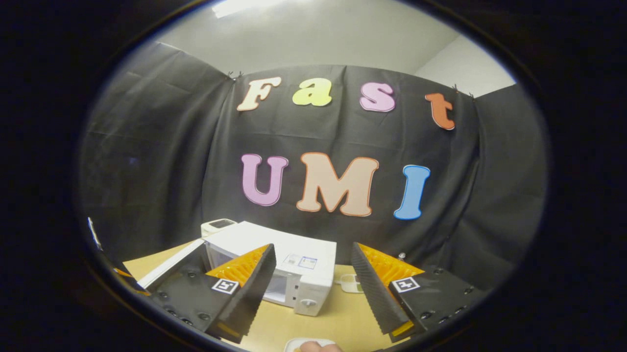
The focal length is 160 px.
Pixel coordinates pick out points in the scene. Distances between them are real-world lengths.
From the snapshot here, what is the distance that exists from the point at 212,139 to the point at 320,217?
0.927 metres

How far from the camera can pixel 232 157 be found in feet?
2.733

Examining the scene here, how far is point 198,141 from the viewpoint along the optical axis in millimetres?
814

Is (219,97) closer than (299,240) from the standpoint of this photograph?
No

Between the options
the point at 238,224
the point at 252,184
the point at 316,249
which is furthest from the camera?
the point at 252,184

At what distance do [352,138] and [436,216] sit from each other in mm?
673

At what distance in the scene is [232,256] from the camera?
36.0cm

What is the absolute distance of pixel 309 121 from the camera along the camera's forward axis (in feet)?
2.515

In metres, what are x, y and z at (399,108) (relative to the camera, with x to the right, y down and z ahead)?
(0.466, -0.446, 0.684)

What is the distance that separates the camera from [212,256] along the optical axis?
1.317 ft

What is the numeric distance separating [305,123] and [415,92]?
70.7 centimetres

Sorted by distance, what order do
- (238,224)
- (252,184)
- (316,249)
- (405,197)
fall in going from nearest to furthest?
(316,249) → (238,224) → (405,197) → (252,184)

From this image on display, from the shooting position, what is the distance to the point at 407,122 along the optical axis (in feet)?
2.216

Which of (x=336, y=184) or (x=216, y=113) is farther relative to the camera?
(x=216, y=113)

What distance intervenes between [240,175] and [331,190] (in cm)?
51.9

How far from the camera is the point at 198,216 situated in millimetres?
828

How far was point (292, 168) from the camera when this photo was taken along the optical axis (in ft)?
2.571

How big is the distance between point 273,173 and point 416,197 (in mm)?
757

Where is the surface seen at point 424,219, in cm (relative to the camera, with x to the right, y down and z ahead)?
(59.5, 24.5, 66.9)

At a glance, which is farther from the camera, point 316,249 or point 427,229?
point 427,229

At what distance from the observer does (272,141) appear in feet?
2.616

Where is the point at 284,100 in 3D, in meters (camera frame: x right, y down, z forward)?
(-0.174, -0.522, 0.788)

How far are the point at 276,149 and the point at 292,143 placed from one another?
91mm
